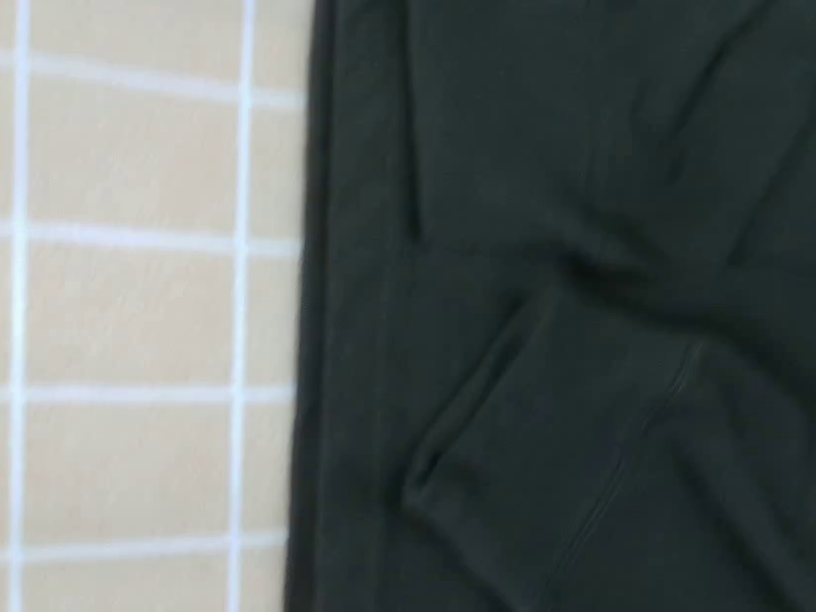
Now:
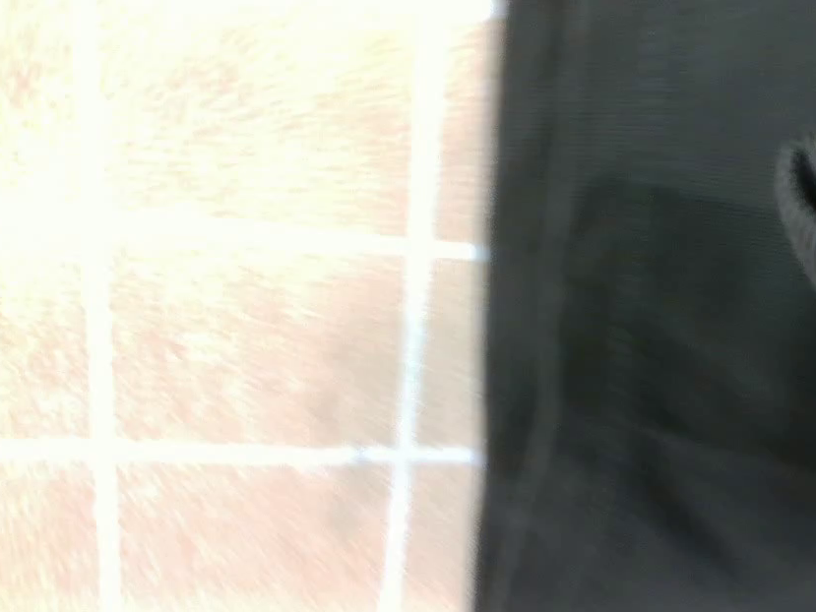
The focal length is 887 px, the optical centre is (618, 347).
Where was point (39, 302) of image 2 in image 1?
out of view
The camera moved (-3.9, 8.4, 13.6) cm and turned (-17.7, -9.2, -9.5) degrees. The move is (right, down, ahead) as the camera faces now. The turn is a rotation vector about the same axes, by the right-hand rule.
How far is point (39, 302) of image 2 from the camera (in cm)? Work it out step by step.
Match in image 1: out of view, so can't triangulate
Depth by eye ≈ 14.1 cm
